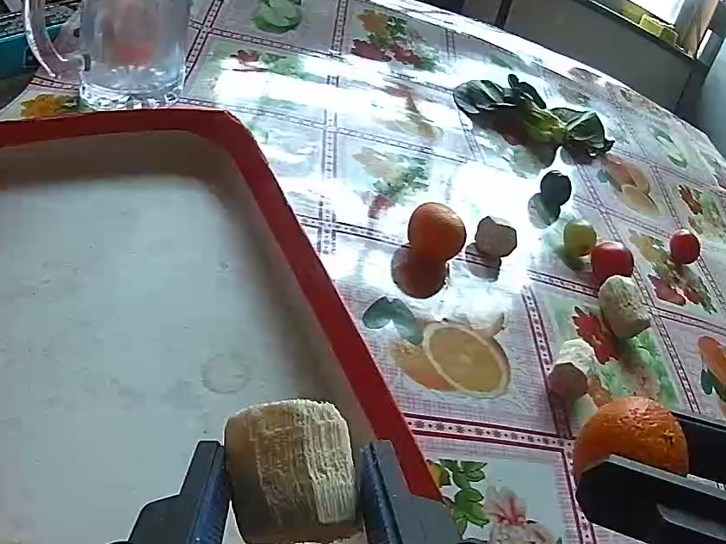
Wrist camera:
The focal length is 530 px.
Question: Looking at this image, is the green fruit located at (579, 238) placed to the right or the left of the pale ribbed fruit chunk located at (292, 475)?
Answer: right

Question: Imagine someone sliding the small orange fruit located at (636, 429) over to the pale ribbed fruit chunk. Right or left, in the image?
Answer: left

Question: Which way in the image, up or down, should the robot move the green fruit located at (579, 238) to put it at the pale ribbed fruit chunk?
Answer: down

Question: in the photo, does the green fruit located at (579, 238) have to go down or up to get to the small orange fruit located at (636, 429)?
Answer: down

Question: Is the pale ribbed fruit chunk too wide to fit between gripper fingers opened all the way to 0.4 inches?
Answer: Yes

